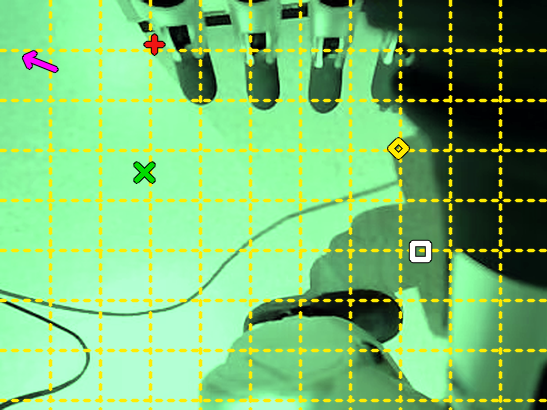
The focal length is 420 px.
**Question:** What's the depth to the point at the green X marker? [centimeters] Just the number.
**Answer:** 52.9

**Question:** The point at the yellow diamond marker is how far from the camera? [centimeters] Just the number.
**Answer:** 53.4

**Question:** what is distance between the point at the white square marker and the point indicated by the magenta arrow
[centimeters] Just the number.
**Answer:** 54.5

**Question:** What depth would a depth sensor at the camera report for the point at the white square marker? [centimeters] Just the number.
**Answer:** 50.1

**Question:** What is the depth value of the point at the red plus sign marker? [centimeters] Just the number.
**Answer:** 56.9

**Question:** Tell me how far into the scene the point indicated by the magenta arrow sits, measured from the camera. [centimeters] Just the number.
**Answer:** 57.4

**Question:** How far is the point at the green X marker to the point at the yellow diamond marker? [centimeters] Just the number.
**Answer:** 31.2

